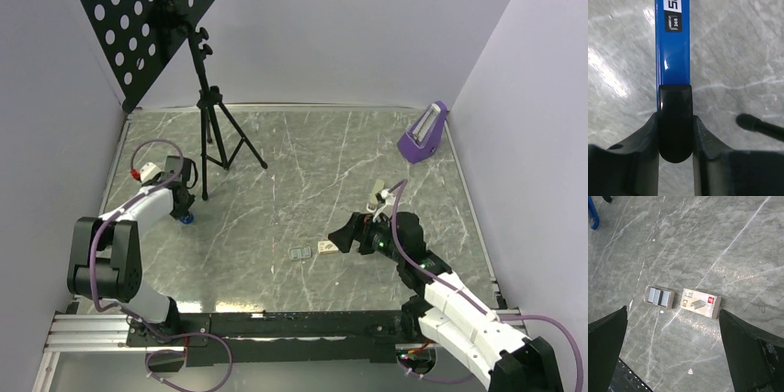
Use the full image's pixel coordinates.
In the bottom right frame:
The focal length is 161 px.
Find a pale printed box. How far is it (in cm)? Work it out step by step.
Position in the image: (701, 303)
Edges: (697, 313), (703, 293)
Size in the image = √((703 − 697)² + (313 − 293)²) = 21 px
Physical size ≈ 3.0 cm
Depth = focal length × physical size ÷ size in the image = 161 × 3.0 ÷ 21 = 23.0 cm
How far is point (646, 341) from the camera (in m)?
0.30
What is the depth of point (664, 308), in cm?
28.2
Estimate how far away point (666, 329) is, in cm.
27.4
